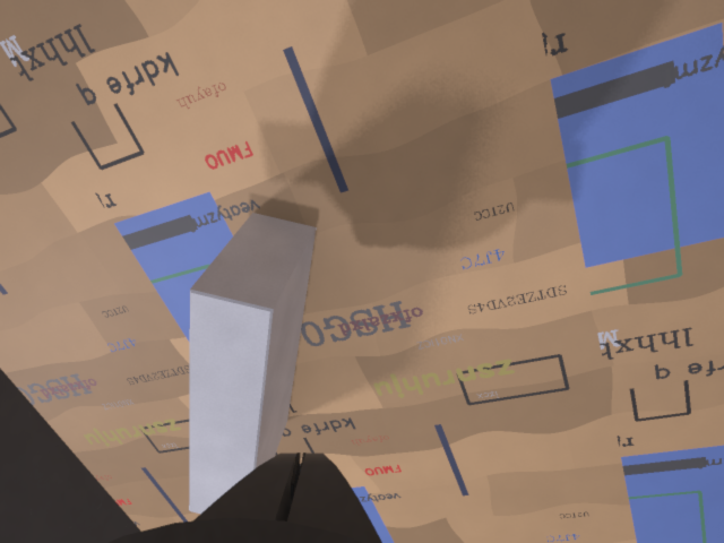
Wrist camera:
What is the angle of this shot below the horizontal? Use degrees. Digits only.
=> 59
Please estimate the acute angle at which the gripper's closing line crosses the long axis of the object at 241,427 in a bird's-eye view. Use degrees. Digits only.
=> 79
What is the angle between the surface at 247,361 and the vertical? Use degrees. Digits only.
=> 90
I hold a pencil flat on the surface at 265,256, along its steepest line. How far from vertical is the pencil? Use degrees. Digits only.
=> 0
